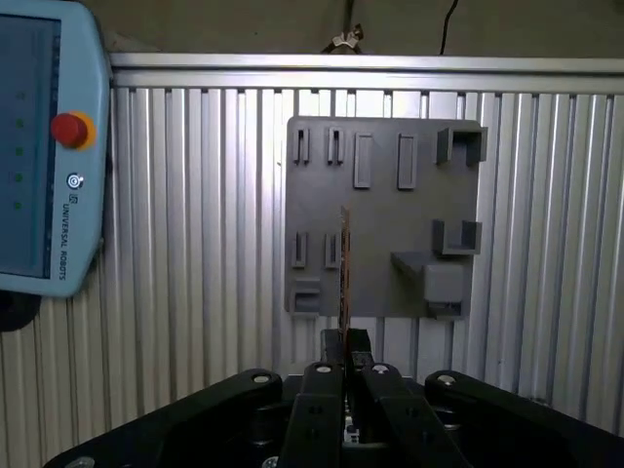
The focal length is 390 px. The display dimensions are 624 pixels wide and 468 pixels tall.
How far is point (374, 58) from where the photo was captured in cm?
40.8

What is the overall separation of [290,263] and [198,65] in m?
0.235

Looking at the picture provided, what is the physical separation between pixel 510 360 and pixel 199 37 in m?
1.180

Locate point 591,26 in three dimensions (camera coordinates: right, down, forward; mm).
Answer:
(818, -620, 1120)

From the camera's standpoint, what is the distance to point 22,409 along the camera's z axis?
45.1 cm

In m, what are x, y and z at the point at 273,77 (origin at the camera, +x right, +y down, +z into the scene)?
(-0.042, -0.173, 0.413)

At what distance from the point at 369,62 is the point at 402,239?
0.192 meters

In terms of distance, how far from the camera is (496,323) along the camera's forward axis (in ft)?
1.420

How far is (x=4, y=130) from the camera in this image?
0.388 meters

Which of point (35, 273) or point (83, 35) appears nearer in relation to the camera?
point (83, 35)

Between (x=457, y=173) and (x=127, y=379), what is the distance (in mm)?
441

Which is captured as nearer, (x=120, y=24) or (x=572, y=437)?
(x=572, y=437)

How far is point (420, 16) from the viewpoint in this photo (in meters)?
1.128

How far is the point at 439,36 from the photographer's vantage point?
1.131 metres

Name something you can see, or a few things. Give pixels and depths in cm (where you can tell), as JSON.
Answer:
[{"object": "tray", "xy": [381, 210], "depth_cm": 41.6}, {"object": "ram", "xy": [344, 273]}, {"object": "teach pendant", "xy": [39, 147], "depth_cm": 38.8}]

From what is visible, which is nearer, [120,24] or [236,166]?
[236,166]

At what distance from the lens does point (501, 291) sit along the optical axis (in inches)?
16.90

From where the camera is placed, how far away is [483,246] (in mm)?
426
